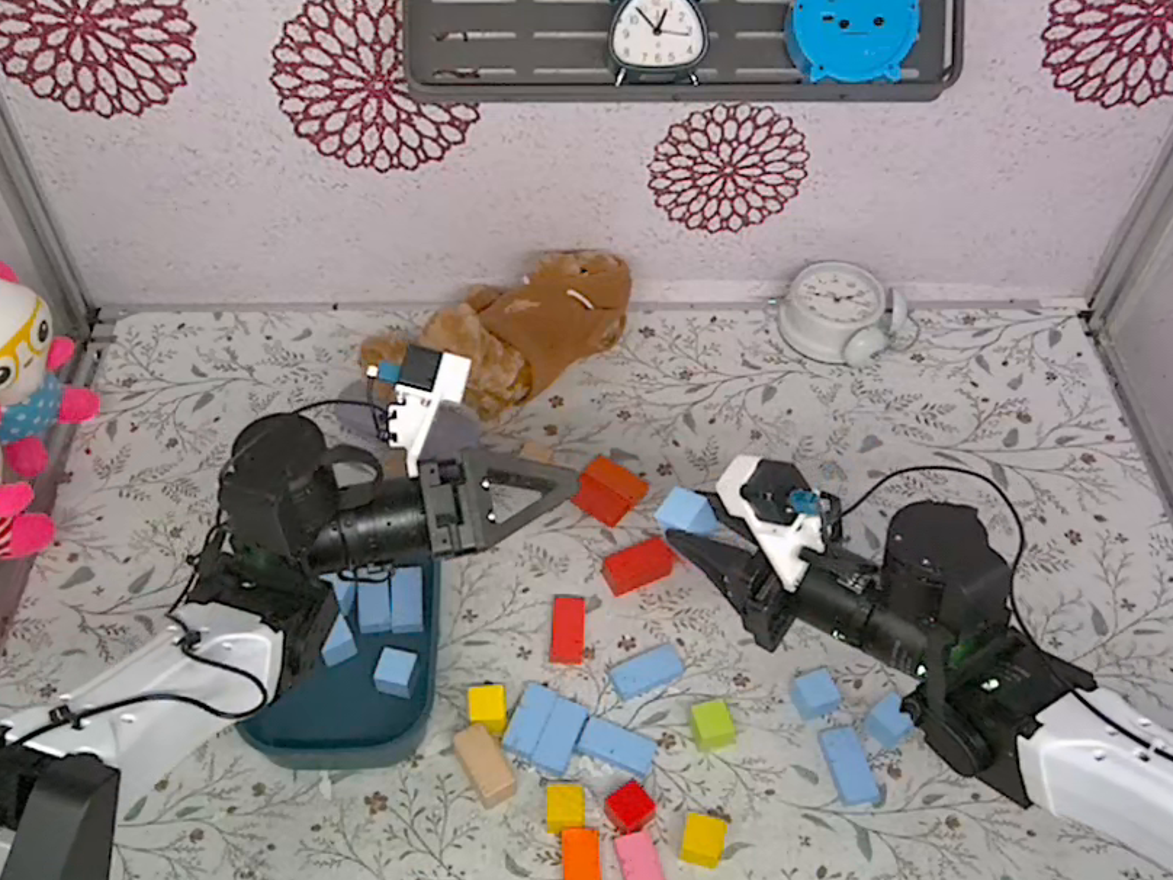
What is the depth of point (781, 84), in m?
0.950
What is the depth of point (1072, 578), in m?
1.023
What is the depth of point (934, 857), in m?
0.856
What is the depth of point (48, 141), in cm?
110.5
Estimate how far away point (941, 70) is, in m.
0.955
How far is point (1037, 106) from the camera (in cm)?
109.0
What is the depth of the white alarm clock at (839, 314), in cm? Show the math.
Opposite edges: (796, 270), (882, 357)
Real size ≈ 14.0 cm
Apparent size = sqrt((882 - 796)^2 + (357 - 270)^2) = 122 px
Focal length ≈ 1080 px
Depth = focal length * real size / apparent size = 1080 * 14.0 / 122 = 123.9 cm
